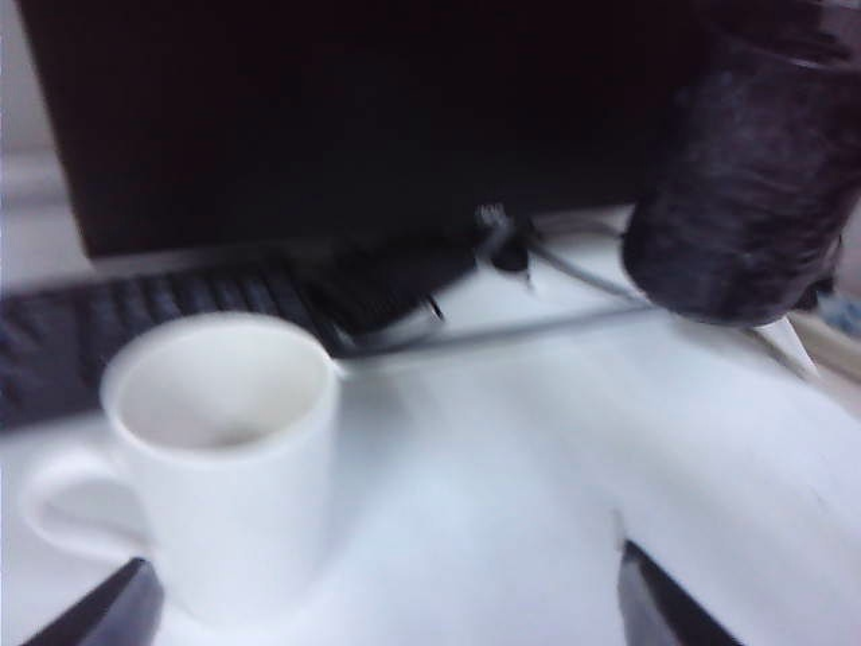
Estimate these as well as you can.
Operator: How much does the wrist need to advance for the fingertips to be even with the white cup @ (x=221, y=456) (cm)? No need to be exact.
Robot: 10
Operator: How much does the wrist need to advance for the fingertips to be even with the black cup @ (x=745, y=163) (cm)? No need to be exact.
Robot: 13
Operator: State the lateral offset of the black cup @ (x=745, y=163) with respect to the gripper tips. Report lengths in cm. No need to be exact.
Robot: 10 right
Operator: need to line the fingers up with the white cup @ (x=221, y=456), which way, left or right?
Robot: left
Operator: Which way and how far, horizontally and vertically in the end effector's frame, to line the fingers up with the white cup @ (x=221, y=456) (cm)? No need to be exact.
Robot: 7 left, 6 down
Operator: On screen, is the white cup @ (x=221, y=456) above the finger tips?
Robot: yes
